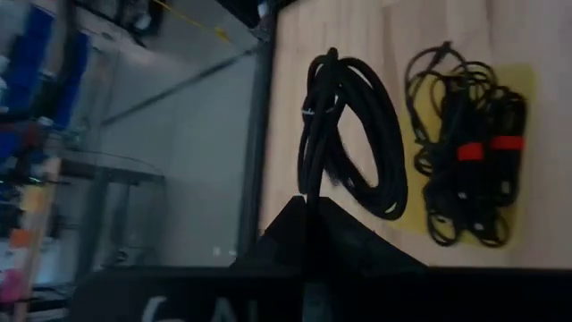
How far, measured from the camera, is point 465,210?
1.022 feet

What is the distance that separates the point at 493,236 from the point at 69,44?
4789mm

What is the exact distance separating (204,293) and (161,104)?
3.629 metres

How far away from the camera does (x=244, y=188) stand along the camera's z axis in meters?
2.041

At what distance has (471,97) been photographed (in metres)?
0.325

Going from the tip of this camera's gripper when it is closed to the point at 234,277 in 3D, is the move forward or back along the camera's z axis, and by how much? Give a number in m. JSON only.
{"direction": "back", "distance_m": 0.075}

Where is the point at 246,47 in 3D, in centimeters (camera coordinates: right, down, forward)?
(-35.2, -96.9, 241.9)

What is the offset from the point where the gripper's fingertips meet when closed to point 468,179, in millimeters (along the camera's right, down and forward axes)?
(183, -2, 198)

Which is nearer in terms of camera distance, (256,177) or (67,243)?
(256,177)

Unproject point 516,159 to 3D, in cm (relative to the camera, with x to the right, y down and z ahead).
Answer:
(24.0, -0.4, 30.2)

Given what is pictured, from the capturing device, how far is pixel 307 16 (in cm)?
61.0

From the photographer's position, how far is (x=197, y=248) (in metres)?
2.266

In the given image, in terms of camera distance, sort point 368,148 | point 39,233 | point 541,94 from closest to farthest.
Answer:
point 541,94 < point 368,148 < point 39,233

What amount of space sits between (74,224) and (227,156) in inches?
85.44

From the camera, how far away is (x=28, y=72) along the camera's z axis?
332.0cm

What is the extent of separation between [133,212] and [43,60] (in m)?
2.184

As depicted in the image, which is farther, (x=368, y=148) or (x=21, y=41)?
(x=21, y=41)

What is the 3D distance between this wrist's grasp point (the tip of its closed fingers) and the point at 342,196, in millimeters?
359

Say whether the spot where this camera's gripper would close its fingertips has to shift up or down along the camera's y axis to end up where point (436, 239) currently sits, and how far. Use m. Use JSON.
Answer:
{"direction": "down", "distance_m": 0.075}

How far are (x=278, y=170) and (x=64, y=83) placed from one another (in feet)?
14.174

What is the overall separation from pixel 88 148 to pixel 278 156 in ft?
15.286

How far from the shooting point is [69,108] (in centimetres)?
366.8

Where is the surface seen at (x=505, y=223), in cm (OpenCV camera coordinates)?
(22.8, 6.3, 30.1)

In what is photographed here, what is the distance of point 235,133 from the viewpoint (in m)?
2.248

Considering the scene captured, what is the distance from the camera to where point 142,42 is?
419.2cm

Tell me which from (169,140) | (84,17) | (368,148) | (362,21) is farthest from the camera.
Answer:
(84,17)
